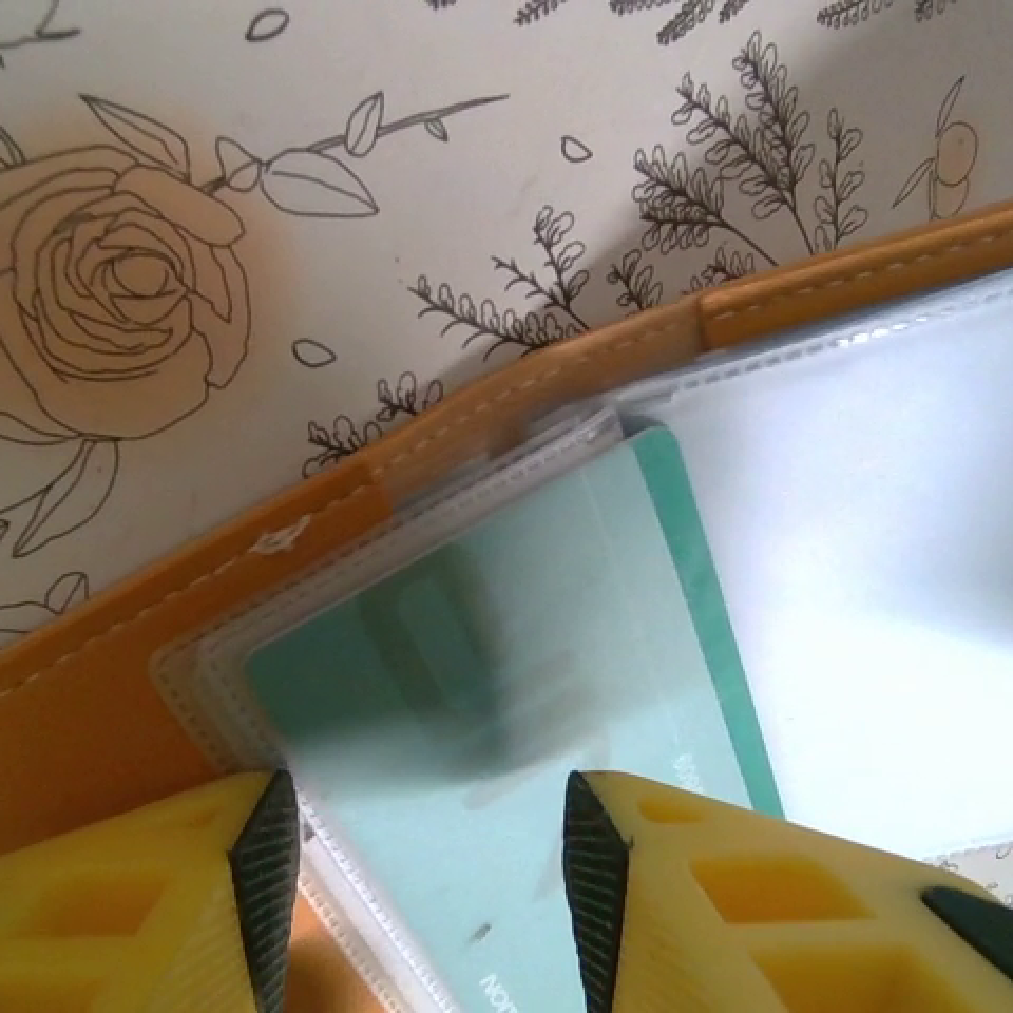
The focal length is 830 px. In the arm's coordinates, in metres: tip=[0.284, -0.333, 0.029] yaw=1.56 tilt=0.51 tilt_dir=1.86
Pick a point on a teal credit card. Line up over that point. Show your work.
Teal credit card: at (558, 642)
Going straight down, the gripper lands at: (416, 790)
Gap right in the picture ≈ 0.018 m
Gap up in the picture ≈ 0.017 m
Picture right, in the arm's axes = (cos(yaw), sin(yaw)) = (cos(1.56), sin(1.56)) = (0.011, 1.000)
Picture up, in the arm's axes = (-sin(yaw), cos(yaw)) = (-1.000, 0.011)
Move = gap right × picture right + gap up × picture up = 0.018 × (0.011, 1.000) + 0.017 × (-1.000, 0.011) = (-0.017, 0.018) m
New position = tip + move = (0.284, -0.333) + (-0.017, 0.018) = (0.267, -0.315) m
Distance to move = √((-0.017)² + 0.018²) = 0.025 m
Lined up to begin with (within 0.02 m)? 0.025 ≥ 0.02, so no
